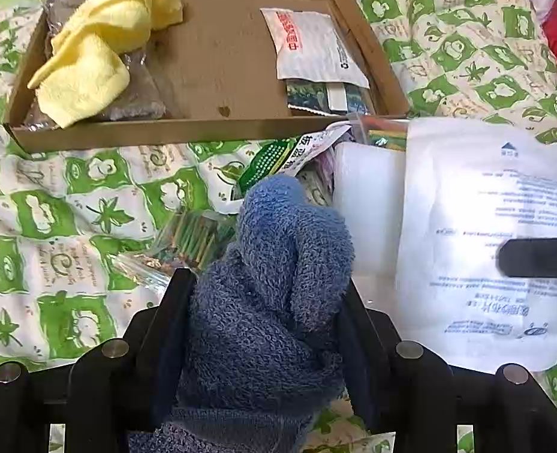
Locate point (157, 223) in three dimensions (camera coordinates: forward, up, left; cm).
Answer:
(22.2, 0.1, 7.5)

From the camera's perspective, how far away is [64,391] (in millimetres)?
66

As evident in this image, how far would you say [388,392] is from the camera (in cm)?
7.2

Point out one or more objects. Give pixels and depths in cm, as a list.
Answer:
- blue terry towel (265, 317): 9.5 cm
- shallow rectangular cardboard tray (199, 128): 23.7 cm
- green-printed wrapper (278, 158): 23.4 cm

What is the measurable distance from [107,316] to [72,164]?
0.110 m

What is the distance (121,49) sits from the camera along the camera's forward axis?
0.228m

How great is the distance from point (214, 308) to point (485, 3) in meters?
0.438

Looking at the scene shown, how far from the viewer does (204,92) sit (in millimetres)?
272

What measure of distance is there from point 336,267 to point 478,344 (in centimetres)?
11.9

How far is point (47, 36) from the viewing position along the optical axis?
8.99 inches

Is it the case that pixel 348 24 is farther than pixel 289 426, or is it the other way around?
pixel 348 24

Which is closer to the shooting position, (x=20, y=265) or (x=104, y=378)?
(x=104, y=378)

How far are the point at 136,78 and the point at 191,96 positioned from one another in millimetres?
47

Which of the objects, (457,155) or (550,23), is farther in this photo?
(550,23)

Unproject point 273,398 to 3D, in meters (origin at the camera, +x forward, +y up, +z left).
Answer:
(0.089, -0.045, 0.001)

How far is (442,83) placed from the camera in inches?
11.78

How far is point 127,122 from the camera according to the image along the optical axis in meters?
0.213

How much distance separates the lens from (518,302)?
153 mm
